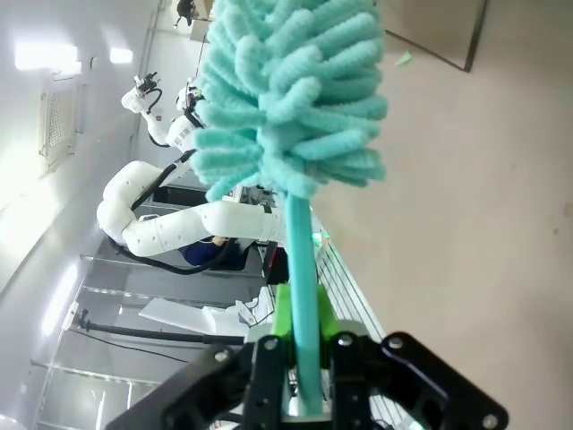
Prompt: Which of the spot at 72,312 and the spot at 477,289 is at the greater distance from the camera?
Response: spot at 72,312

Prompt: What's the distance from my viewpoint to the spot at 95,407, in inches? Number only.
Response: 82.3

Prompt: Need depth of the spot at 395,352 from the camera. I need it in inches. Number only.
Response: 3.7

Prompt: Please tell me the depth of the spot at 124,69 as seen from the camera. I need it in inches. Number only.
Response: 151.1

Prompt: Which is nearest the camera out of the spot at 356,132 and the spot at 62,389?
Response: spot at 356,132

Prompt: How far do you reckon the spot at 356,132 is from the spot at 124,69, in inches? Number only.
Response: 193.5

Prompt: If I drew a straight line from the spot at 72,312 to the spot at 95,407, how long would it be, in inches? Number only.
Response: 92.1

